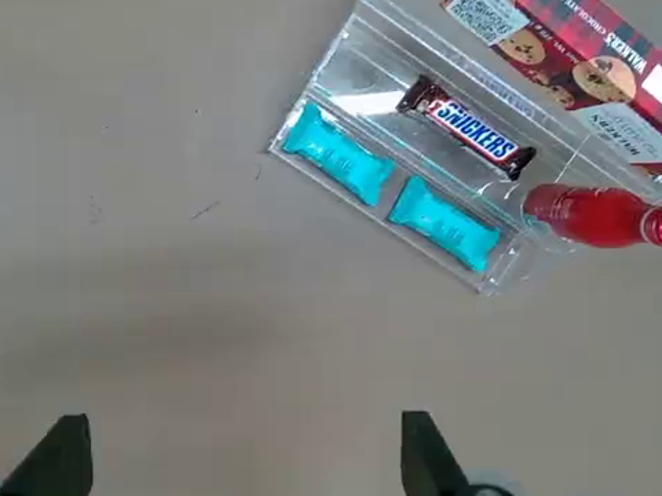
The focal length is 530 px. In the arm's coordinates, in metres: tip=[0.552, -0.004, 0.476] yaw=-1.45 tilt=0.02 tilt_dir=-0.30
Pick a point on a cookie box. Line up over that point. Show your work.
Cookie box: at (588, 40)
Where the gripper would land: (270, 236)
Gap right in the picture ≈ 0.230 m
Gap up in the picture ≈ 0.166 m
Picture right, in the arm's axes = (cos(yaw), sin(yaw)) = (cos(-1.45), sin(-1.45)) = (0.121, -0.993)
Picture up, in the arm's axes = (-sin(yaw), cos(yaw)) = (0.993, 0.121)
Move = gap right × picture right + gap up × picture up = 0.230 × (0.121, -0.993) + 0.166 × (0.993, 0.121) = (0.193, -0.208) m
Target = tip + move = (0.552, -0.004) + (0.193, -0.208) = (0.745, -0.212) m
Length of the move = √(0.193² + (-0.208)²) = 0.284 m
Lined up to begin with (within 0.02 m)? 0.284 ≥ 0.02, so no
